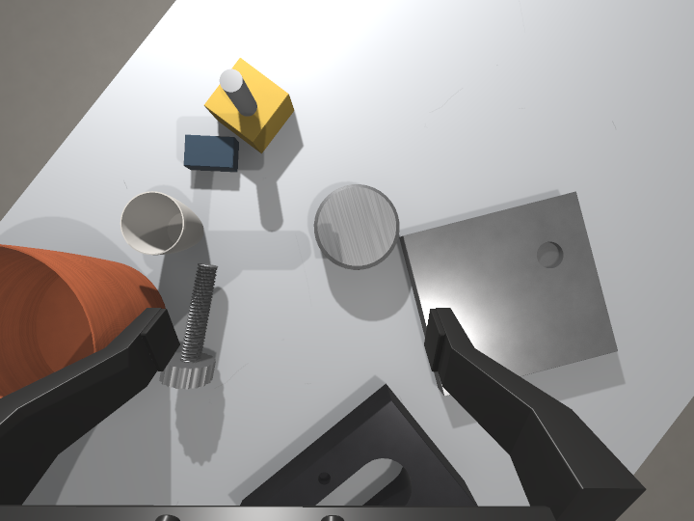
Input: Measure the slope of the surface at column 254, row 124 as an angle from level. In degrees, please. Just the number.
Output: 0
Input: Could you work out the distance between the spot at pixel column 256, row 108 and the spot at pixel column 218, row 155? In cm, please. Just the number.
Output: 6.3
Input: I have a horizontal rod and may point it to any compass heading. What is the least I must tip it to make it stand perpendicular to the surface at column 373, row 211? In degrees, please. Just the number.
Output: 90
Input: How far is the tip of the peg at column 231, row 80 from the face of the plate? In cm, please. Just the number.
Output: 4.3
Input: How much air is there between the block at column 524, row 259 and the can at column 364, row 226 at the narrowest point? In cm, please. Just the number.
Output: 0.5
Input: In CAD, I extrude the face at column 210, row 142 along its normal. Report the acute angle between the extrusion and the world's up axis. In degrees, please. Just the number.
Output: 0
